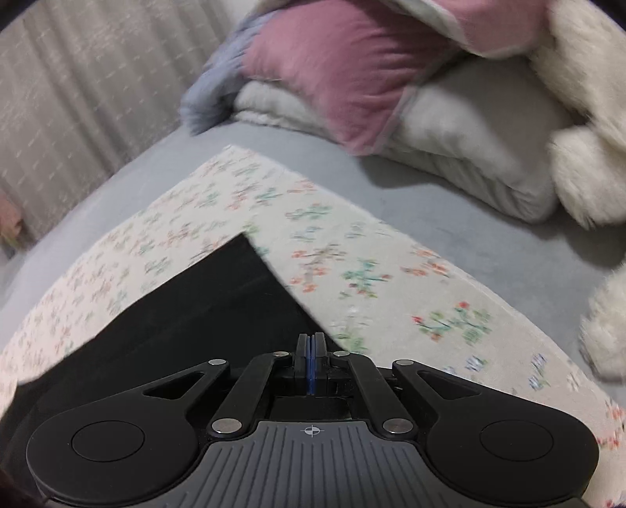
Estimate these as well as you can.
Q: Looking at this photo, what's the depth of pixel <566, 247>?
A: around 7.7 inches
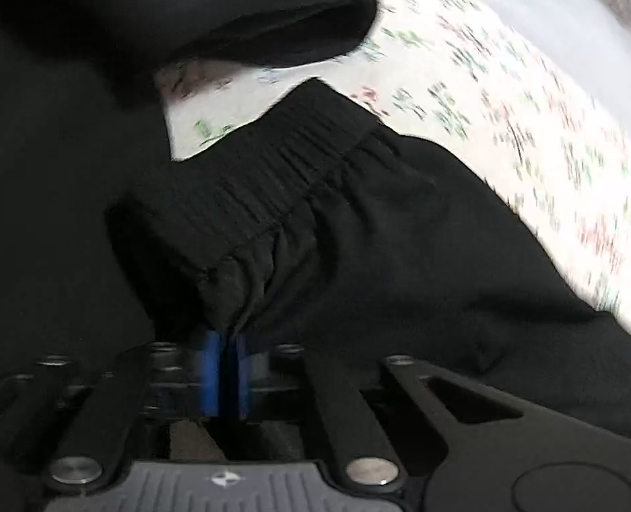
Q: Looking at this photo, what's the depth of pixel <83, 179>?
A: around 6.5 inches
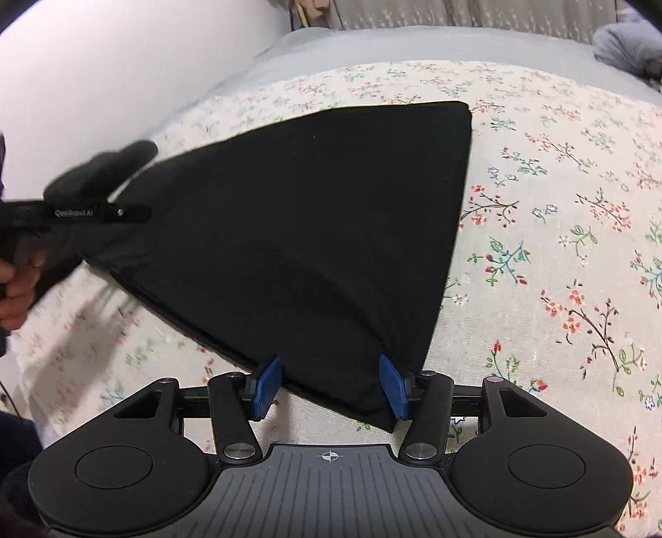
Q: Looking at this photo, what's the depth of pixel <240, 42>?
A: around 65.1 inches
